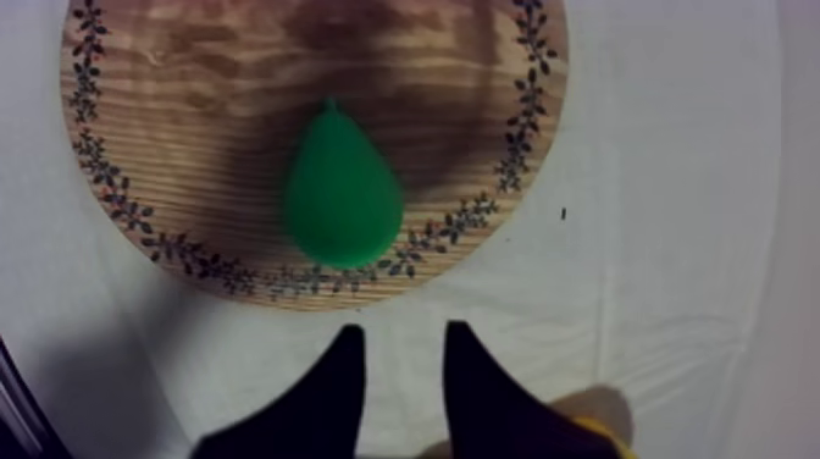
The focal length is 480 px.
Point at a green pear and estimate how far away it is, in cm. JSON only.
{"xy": [341, 202], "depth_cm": 21.8}
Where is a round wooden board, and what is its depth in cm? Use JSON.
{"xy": [121, 208], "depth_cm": 23.7}
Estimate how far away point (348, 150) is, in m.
0.222
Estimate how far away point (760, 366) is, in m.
0.410
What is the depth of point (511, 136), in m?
0.273
